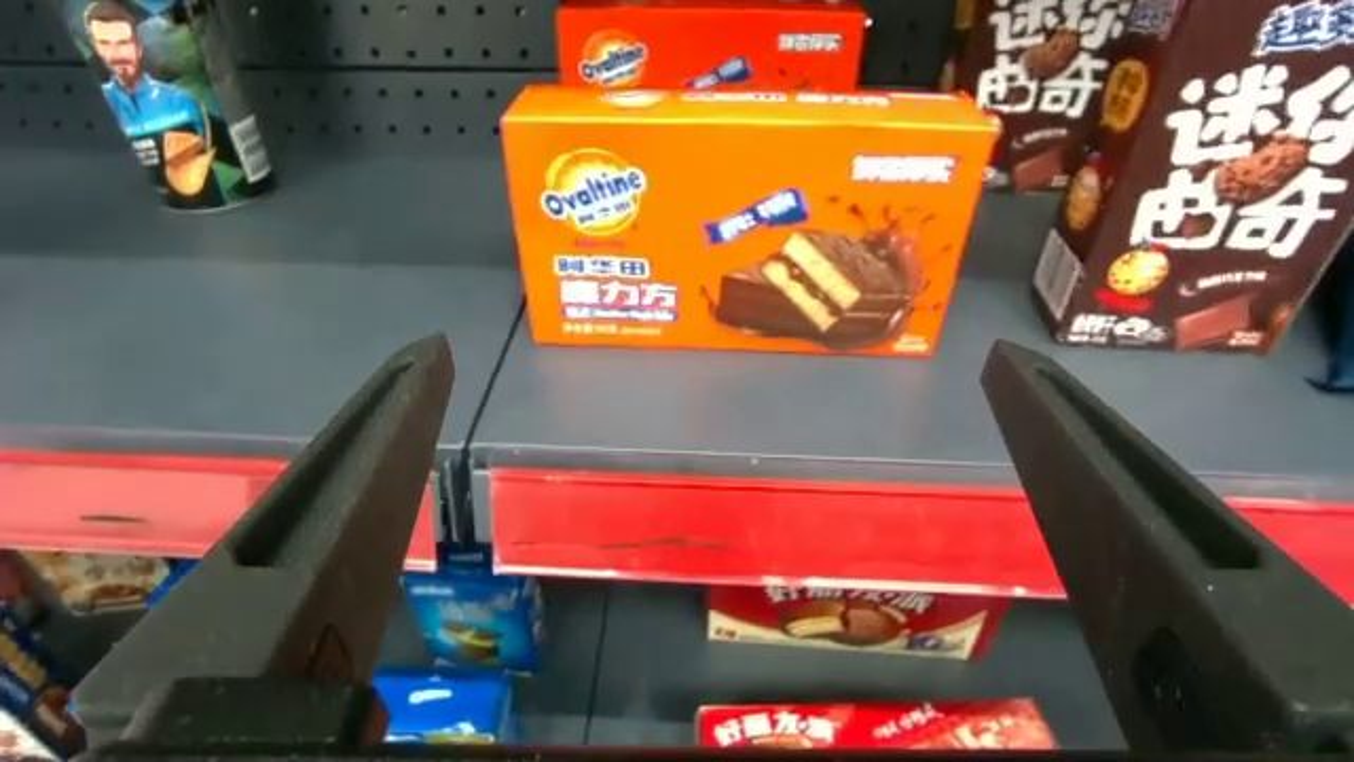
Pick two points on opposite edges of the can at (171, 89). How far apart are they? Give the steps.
Physical size ~ 7.3 cm
Opposite edges: (115, 118), (232, 59)
Apparent size = sqrt((232 - 115)**2 + (118 - 59)**2) = 131 px
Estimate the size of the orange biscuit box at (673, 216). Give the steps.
Physical size ~ 17.2 cm
Opposite edges: (512, 211), (966, 226)
Apparent size = sqrt((966 - 512)**2 + (226 - 211)**2) = 454 px
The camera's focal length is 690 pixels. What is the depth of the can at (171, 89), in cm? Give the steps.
Depth = focal length * physical size / apparent size = 690 * 7.3 / 131 = 38.5 cm
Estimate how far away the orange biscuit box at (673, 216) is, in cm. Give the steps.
Depth = focal length * physical size / apparent size = 690 * 17.2 / 454 = 26.1 cm
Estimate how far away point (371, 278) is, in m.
0.354
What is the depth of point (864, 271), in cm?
27.3
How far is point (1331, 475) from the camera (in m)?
0.240
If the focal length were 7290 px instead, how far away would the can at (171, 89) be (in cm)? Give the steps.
Depth = focal length * physical size / apparent size = 7290 * 7.3 / 131 = 406.2 cm
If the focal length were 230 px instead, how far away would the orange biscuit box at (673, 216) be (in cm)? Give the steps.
Depth = focal length * physical size / apparent size = 230 * 17.2 / 454 = 8.7 cm
